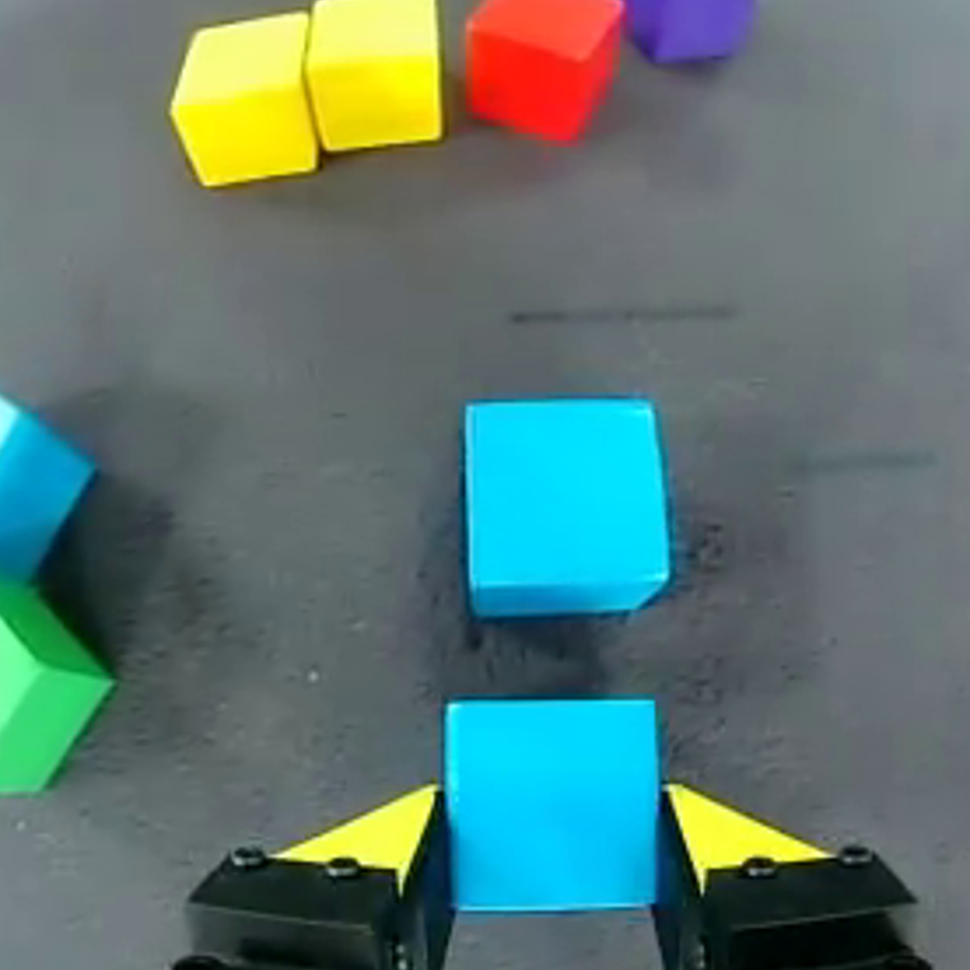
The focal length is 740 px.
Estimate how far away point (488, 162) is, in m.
0.164
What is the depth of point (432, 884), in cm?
8.8
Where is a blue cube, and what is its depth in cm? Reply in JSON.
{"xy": [562, 474], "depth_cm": 11.3}
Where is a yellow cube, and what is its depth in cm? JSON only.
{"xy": [243, 96], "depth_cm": 13.1}
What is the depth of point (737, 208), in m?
0.169
